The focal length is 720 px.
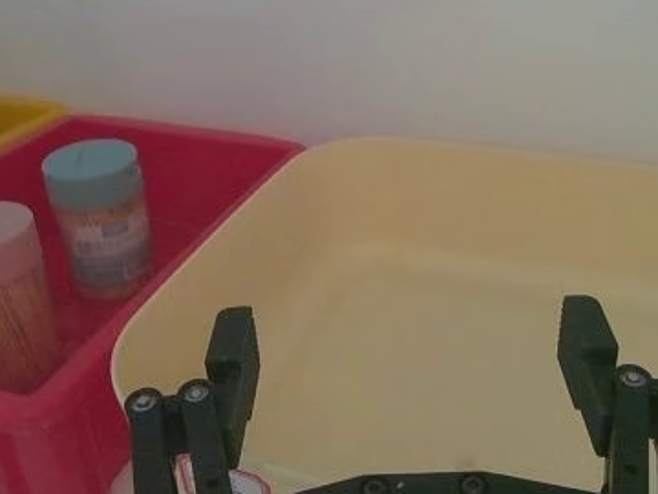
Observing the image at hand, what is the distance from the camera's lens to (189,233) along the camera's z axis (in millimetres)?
467

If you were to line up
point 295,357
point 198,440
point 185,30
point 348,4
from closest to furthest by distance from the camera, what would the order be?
point 198,440, point 295,357, point 348,4, point 185,30

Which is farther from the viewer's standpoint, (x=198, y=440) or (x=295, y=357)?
(x=295, y=357)

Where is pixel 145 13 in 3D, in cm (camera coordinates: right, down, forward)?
(-12.1, -15.4, 47.3)

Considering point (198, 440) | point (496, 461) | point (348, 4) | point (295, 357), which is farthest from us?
point (348, 4)

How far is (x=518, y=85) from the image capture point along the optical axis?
0.401 m

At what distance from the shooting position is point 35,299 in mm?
338

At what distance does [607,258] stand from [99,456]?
0.888ft

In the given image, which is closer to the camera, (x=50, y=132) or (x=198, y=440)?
(x=198, y=440)

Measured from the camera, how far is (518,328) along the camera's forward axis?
1.227 ft

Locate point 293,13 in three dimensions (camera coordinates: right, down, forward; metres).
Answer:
(-0.022, -0.143, 0.434)

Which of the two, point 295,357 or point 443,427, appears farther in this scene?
point 295,357

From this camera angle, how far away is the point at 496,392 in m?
0.339

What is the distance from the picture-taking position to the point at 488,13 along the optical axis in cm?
38.7

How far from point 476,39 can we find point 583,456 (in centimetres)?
22.8

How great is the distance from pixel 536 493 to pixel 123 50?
1.478 feet

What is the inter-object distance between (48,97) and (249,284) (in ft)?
0.923

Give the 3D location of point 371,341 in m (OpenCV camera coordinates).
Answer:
(0.023, 0.048, 0.375)

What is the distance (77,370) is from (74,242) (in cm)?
14.2

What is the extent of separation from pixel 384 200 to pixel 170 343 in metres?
0.171

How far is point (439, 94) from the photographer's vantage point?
0.423m

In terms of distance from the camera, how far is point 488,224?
404mm

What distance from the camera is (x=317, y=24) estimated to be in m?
0.432
